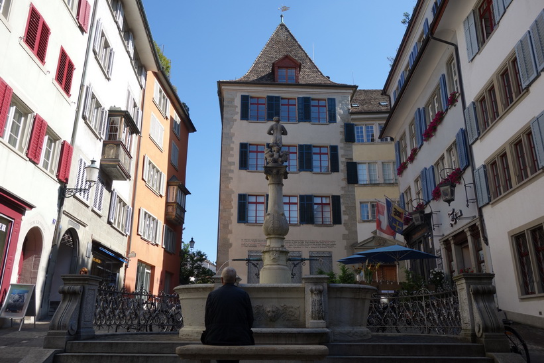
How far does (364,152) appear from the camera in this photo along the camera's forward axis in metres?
32.1

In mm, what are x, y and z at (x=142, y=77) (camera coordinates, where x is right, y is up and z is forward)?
(-7811, 6249, 28156)

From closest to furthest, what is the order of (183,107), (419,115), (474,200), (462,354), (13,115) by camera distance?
(462,354), (13,115), (474,200), (419,115), (183,107)

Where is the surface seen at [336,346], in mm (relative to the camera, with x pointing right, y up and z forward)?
(1115, -2822, 8000)

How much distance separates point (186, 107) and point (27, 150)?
23372 mm

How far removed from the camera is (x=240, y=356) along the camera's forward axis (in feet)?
16.4

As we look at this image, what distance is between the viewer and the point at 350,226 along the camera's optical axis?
30.3 meters

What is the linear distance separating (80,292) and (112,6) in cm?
1829

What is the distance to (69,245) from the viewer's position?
723 inches

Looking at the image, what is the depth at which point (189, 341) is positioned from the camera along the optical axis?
8.50 m

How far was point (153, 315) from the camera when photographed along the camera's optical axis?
37.7 feet

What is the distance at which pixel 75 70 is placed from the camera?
60.1 ft

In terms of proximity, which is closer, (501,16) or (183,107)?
(501,16)

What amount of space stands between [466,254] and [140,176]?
17192 millimetres

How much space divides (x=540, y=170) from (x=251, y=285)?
859cm

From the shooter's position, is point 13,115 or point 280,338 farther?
point 13,115

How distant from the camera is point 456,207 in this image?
1841 cm

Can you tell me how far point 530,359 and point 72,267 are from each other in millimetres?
16092

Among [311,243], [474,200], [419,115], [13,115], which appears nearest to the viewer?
[13,115]

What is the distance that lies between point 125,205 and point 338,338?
18.5 m

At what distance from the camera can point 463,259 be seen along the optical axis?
1834 centimetres

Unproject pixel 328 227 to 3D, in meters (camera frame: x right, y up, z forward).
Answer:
(3.65, -3.00, 30.16)

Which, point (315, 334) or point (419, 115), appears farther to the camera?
point (419, 115)
